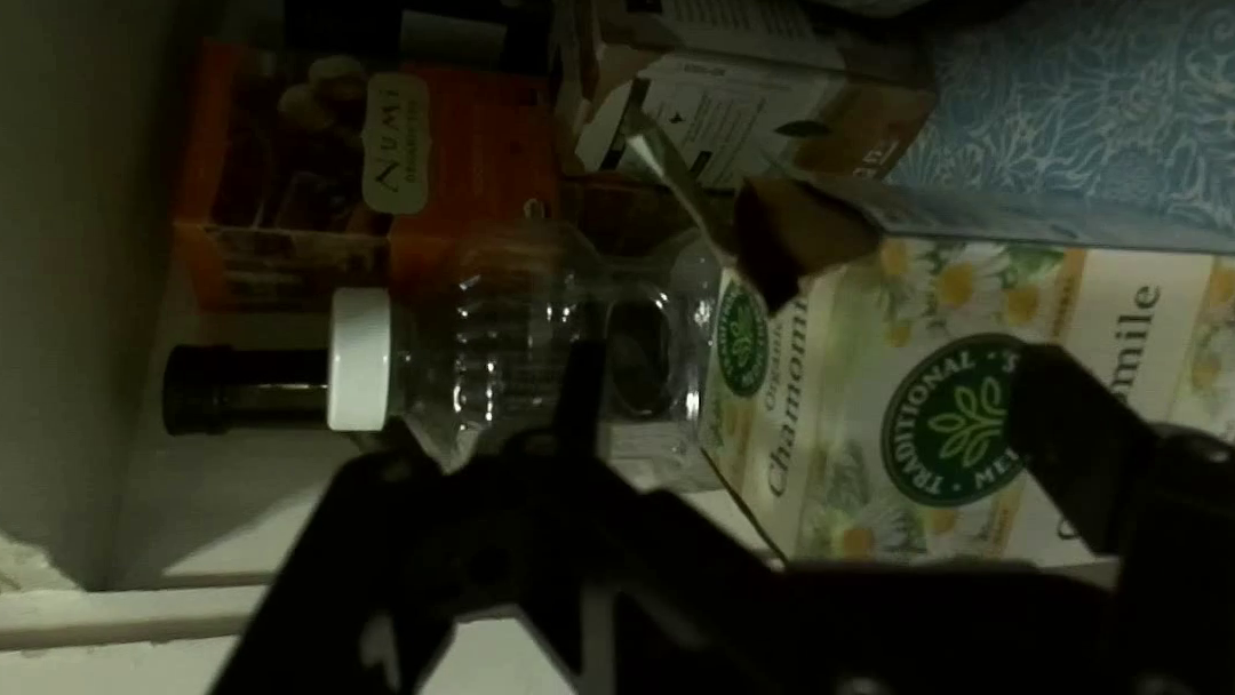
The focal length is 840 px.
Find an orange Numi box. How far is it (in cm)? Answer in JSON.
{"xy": [471, 157], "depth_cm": 31.9}
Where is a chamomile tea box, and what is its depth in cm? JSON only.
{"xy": [929, 421], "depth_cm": 17.1}
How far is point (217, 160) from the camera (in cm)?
28.9
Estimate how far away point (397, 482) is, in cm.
10.7
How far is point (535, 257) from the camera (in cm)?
23.7
